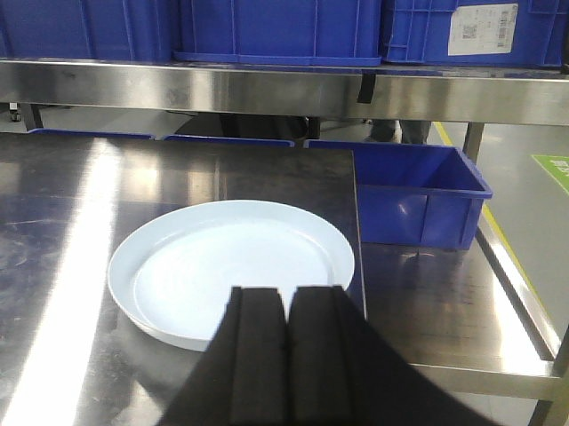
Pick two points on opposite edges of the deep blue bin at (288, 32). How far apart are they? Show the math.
Real span ≈ 32.7 cm
Endpoints: (181, 32), (378, 32)
Span in the image = 378 − 181 = 197 px
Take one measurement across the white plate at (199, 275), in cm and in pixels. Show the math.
Real span ≈ 17.9 cm
Endpoints: (123, 309), (325, 220)
Span in the image = √((325 − 123)² + (309 − 220)²) = 221 px
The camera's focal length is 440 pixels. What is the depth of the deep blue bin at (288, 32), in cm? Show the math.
Distance = focal length × real span / span in the image = 440 × 32.7 / 197 = 73.0 cm
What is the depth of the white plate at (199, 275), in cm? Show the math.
Distance = focal length × real span / span in the image = 440 × 17.9 / 221 = 35.6 cm
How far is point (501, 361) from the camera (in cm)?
81.2
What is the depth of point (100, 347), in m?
0.283
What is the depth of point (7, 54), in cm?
67.4
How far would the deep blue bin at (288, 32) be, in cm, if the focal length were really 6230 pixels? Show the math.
Distance = focal length × real span / span in the image = 6230 × 32.7 / 197 = 1034.1 cm
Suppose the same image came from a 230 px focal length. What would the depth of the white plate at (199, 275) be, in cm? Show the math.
Distance = focal length × real span / span in the image = 230 × 17.9 / 221 = 18.6 cm
